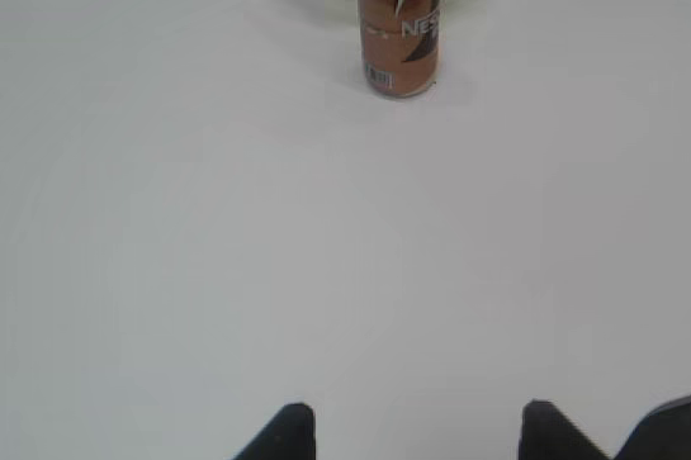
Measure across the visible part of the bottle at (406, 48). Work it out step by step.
True size ≈ 5.5 cm
Edges: (363, 48), (438, 48)
Apparent size = 438 − 363 = 75 px
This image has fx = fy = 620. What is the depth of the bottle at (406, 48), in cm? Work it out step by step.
Depth = focal length × true size / apparent size = 620 × 5.5 / 75 = 45.5 cm
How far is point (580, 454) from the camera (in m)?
0.10
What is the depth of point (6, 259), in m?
0.41
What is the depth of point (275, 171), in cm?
44.8
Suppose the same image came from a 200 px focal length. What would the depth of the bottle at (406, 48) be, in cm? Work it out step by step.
Depth = focal length × true size / apparent size = 200 × 5.5 / 75 = 14.7 cm
